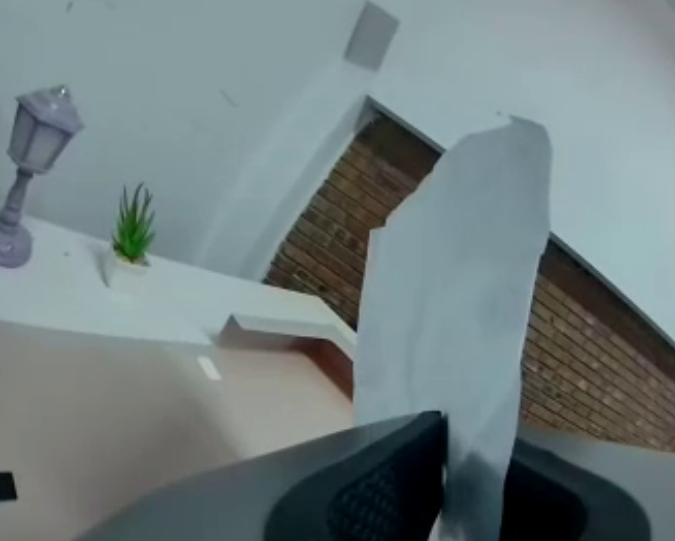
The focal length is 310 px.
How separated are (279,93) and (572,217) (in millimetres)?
1169

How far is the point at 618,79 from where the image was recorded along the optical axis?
2.880 ft

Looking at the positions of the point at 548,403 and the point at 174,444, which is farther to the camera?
the point at 548,403

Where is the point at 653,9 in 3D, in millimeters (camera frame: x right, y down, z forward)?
(1508, -1429, 764)

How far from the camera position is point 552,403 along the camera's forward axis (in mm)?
1197

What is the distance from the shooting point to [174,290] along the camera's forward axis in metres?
0.494

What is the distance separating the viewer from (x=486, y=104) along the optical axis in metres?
1.013

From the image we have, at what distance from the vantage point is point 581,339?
1147 mm

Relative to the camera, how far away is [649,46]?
0.811 metres

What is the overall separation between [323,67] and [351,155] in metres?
0.368

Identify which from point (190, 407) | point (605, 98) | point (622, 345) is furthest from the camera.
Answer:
point (622, 345)

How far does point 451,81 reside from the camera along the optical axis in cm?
102.3

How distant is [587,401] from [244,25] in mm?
1971

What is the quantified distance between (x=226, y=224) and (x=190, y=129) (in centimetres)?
46.1

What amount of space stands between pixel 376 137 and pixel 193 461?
4.039 ft

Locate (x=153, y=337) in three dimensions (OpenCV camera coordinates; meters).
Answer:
(-0.223, 0.078, 0.372)

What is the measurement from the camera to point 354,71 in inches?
40.89

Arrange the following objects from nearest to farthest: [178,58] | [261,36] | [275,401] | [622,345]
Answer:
[275,401] → [178,58] → [261,36] → [622,345]

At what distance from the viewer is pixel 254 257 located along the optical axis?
1.209m

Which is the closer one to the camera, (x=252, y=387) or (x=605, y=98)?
(x=252, y=387)

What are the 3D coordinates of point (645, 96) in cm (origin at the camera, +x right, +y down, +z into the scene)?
(135.2, -84.6, 85.7)

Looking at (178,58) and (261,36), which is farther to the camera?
(261,36)

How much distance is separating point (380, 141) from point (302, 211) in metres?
0.430
